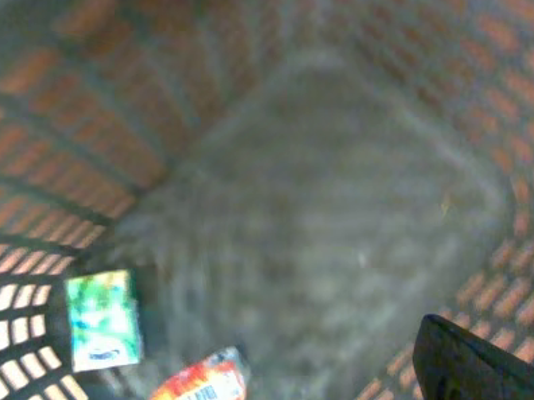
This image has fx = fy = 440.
For alignment with the green packet, would you move the gripper left or right?
=> left
How far in the gripper's pointing direction does the green packet lie beyond the fingertips in centimeters?
=> 20.2
